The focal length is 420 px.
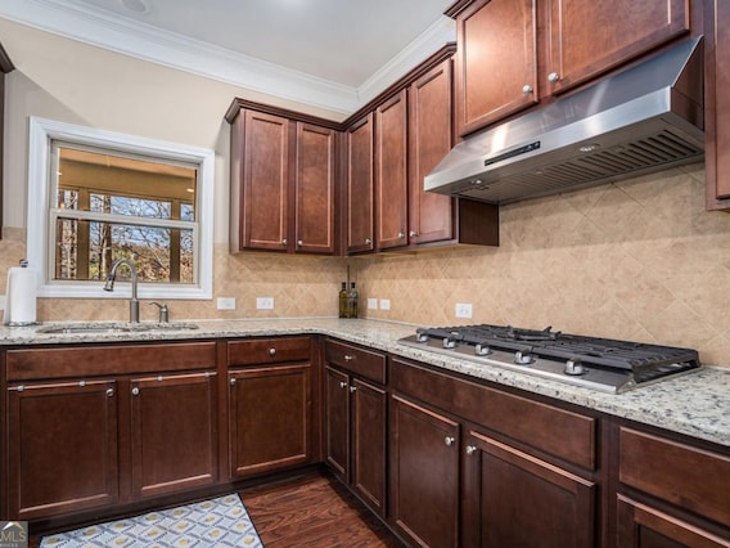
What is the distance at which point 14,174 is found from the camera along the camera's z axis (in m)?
2.49

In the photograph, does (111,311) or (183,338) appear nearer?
(183,338)

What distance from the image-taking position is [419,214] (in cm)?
242

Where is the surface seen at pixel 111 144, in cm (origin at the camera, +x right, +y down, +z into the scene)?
(-170, -86, 276)

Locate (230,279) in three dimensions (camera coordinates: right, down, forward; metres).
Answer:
(-1.01, 0.04, 3.12)

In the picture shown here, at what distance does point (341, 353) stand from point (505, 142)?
4.74ft

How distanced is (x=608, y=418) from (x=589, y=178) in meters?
1.12

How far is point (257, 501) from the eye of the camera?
7.86ft

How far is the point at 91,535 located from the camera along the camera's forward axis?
80.7 inches

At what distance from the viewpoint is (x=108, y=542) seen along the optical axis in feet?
6.54

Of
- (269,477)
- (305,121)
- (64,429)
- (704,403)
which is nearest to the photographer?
(704,403)

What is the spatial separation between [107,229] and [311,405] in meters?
1.85

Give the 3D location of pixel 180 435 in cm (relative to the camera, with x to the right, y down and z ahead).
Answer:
(-103, 90, 232)

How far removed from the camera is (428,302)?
2794mm

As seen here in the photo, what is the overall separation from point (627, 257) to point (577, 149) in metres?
0.55

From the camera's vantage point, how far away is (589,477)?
114 centimetres

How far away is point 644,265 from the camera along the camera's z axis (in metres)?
1.67

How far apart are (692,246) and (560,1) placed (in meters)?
1.04

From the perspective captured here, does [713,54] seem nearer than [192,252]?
Yes

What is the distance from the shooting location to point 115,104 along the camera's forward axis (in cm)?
277

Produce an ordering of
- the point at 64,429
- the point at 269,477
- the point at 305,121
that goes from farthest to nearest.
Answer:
1. the point at 305,121
2. the point at 269,477
3. the point at 64,429

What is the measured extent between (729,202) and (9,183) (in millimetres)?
3437

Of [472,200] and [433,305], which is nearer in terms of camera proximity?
[472,200]
